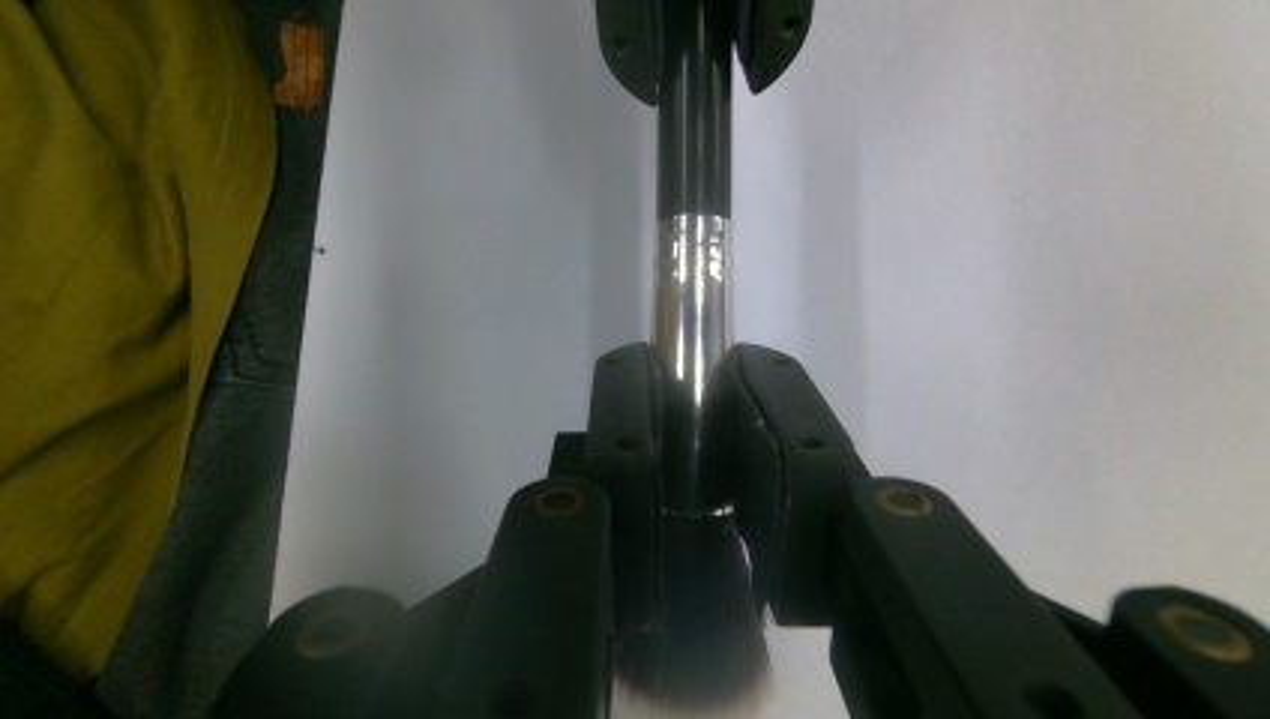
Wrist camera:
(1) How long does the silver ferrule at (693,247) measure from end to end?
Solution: 2.4 centimeters
